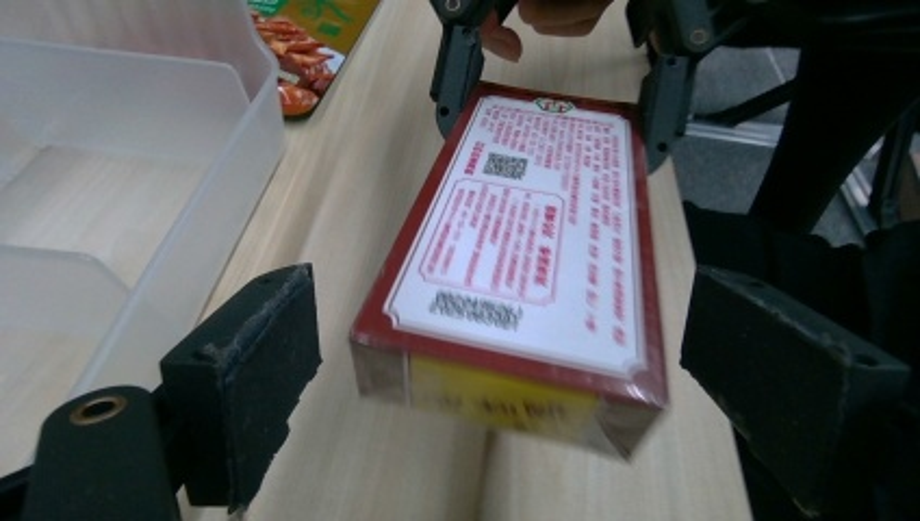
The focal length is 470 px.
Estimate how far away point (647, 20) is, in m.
0.157
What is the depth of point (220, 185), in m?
0.183
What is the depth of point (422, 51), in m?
0.329
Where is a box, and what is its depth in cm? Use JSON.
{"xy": [506, 331], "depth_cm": 9.4}
